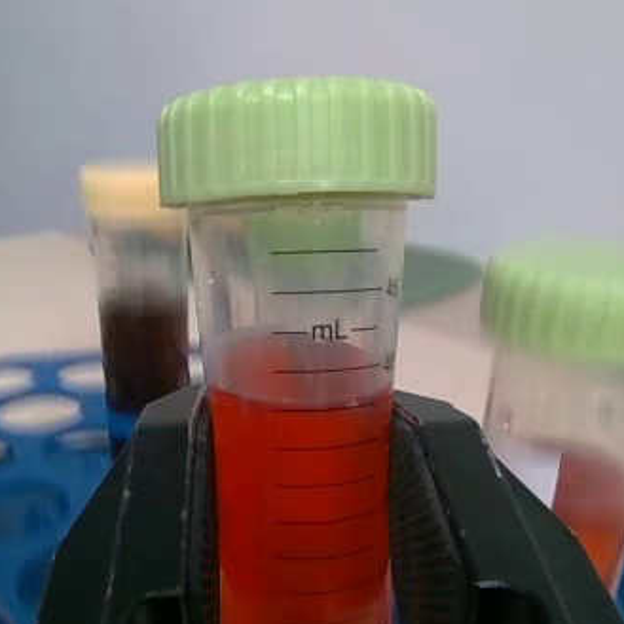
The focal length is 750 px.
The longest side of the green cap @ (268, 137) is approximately 3.1 cm.
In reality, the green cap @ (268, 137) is 1.1 cm wide.
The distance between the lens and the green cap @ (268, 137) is 7.5 cm.
